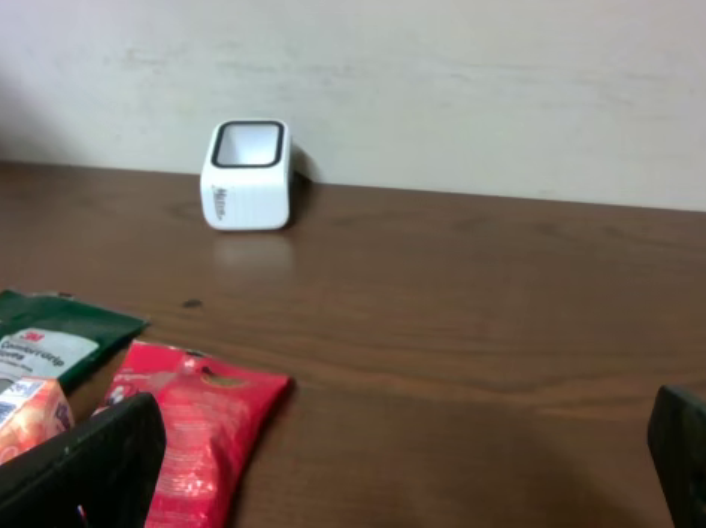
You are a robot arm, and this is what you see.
Would panning the wrist camera slightly left bring the green package at (30, 334) nearer the image centre? Answer in JSON.
Answer: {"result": "yes"}
If this photo were mirrored left to right, would the part of the small orange box at (26, 416) end up on the left half? Answer in JSON.
Answer: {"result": "no"}
